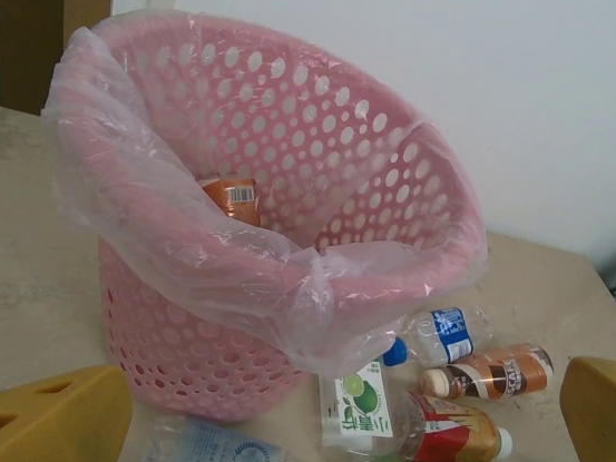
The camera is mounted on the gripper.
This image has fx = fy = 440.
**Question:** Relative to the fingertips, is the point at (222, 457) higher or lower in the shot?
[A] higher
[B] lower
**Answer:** B

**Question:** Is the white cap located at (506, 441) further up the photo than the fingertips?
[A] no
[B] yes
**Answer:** A

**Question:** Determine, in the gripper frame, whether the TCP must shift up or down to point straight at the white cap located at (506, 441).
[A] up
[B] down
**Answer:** B

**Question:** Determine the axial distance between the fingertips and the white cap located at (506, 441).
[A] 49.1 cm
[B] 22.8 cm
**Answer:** B

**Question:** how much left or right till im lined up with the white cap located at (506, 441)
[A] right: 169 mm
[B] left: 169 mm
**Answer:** A

